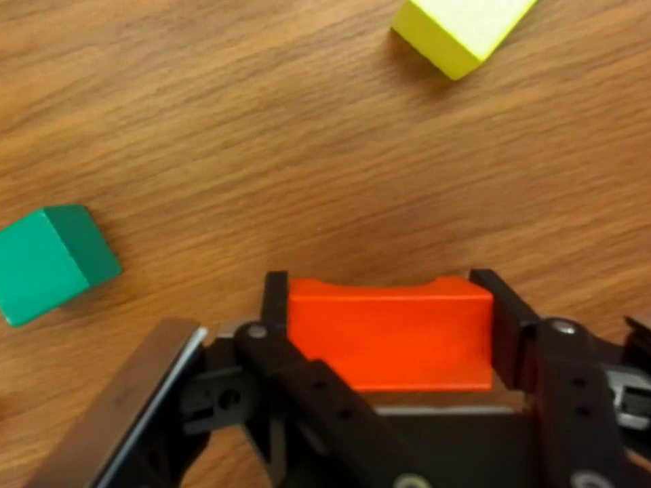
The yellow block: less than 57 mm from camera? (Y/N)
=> N
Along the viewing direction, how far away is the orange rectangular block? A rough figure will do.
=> 144 mm
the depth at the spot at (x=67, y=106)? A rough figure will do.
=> 173 mm
